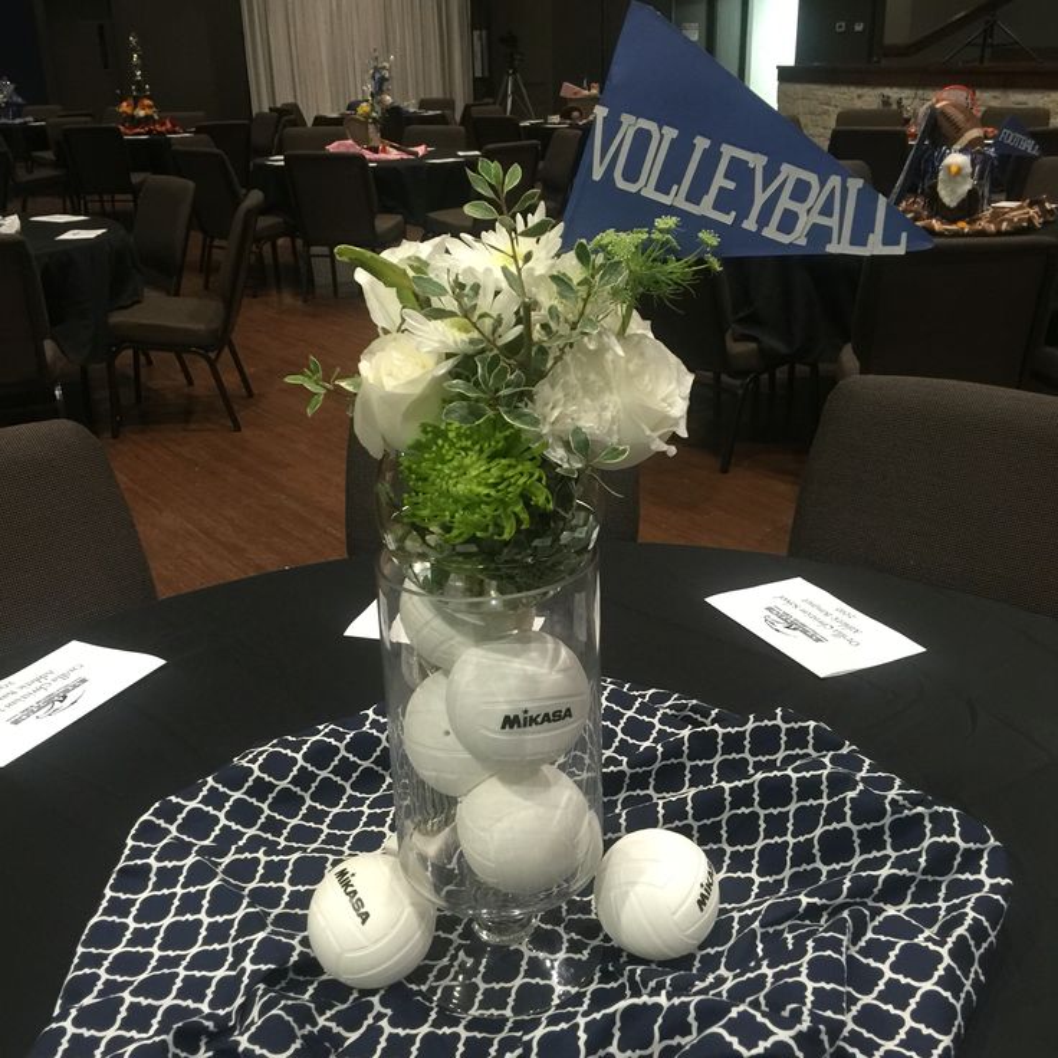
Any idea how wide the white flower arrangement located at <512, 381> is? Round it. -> 10 inches
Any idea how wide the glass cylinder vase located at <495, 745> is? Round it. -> 6 inches
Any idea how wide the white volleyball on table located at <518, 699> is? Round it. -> 4 inches
